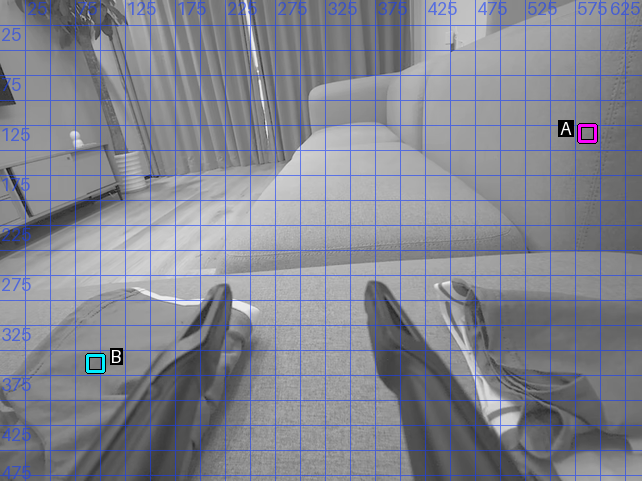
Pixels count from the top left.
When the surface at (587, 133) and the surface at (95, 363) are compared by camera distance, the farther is the surface at (587, 133).
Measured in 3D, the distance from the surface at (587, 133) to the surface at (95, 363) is 63 centimeters.
